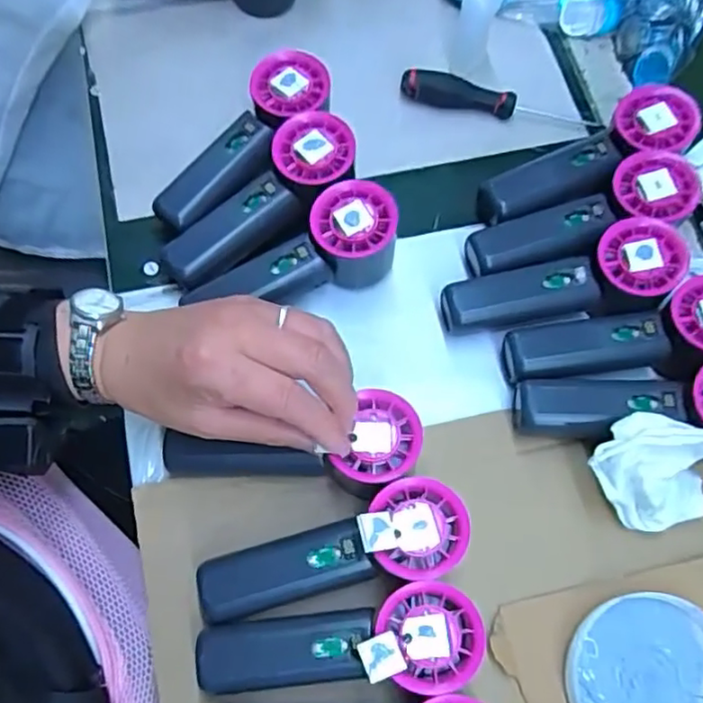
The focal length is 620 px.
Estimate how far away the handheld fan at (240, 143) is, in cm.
45.3
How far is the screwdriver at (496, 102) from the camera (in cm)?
49.4
